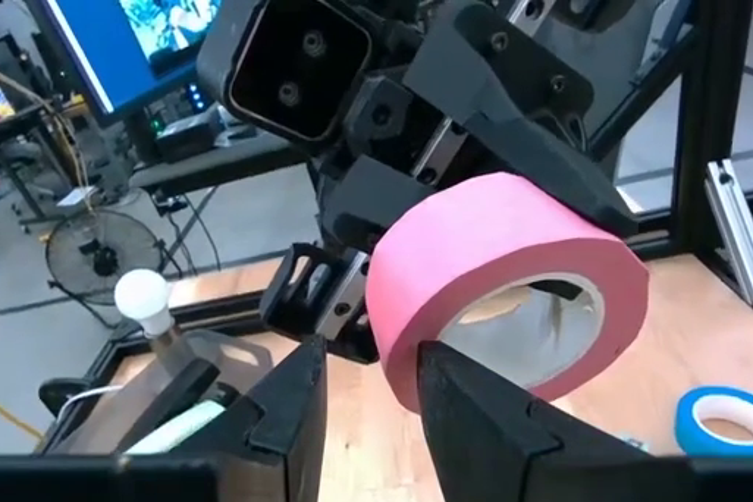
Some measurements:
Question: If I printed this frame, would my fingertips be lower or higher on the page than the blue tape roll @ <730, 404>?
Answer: Higher.

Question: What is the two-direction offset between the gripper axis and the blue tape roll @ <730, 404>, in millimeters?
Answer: 285 mm right, 154 mm down.

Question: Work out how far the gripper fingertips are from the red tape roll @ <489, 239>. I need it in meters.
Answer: 0.037 m.

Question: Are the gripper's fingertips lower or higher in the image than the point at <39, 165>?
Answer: Lower.

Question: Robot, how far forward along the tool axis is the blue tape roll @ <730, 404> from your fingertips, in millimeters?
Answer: 194 mm.

